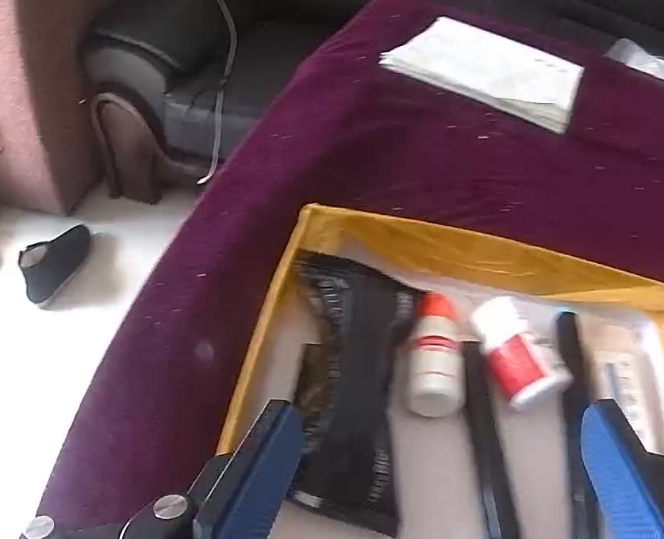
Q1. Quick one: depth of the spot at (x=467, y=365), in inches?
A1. around 9 in

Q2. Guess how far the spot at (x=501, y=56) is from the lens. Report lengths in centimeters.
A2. around 48 cm

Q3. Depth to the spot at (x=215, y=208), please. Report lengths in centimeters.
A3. around 30 cm

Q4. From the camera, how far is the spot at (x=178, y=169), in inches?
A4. around 47 in

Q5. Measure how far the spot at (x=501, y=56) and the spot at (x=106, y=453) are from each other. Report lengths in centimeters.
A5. around 51 cm

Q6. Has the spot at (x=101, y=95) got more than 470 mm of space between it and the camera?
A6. yes

